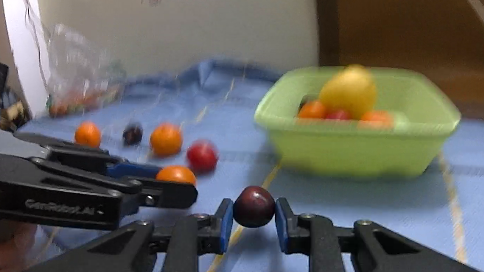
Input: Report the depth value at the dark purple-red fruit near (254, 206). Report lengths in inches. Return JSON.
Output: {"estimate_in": 5.5}
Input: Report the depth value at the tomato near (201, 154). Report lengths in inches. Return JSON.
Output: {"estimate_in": 9.3}
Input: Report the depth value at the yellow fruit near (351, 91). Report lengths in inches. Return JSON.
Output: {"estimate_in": 9.6}
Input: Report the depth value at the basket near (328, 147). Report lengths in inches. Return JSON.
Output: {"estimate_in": 7.6}
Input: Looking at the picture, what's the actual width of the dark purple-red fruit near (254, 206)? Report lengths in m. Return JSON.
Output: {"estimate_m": 0.022}
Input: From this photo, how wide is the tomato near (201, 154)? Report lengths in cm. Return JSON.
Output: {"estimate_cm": 3.0}
